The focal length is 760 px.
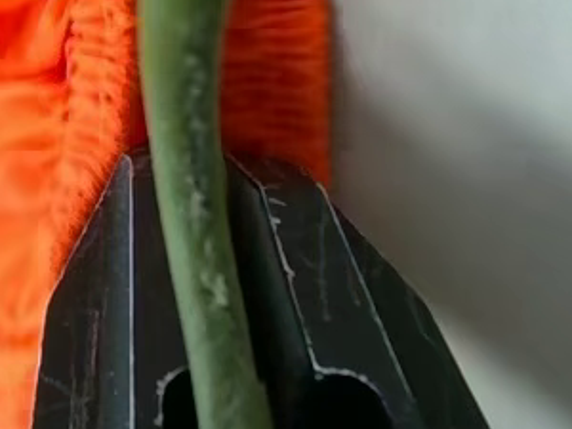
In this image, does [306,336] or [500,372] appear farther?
[500,372]

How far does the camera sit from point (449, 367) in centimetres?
6.7

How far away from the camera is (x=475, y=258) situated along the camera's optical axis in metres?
0.099

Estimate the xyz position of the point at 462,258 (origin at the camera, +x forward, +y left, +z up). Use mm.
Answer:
(100, -21, -5)

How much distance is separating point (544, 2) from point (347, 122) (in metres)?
0.030

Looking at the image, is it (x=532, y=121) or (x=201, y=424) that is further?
(x=532, y=121)

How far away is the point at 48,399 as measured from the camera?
6.0 centimetres

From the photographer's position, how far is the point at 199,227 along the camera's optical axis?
2.71 inches

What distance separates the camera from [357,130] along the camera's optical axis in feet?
0.340

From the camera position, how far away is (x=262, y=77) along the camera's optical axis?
93mm

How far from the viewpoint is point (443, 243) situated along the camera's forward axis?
10.1 cm

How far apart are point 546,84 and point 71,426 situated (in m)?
0.060

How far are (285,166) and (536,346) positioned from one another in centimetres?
4.1

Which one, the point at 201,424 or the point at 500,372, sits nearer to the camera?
the point at 201,424

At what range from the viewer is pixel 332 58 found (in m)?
0.099

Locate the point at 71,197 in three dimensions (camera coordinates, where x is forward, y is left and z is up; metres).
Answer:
(0.103, 0.030, 0.002)

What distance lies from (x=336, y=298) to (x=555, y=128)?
36 mm

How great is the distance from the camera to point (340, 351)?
2.50 inches

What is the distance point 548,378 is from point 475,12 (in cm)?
4.5

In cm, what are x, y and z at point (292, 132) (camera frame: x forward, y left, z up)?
(9.6, -0.1, 1.0)
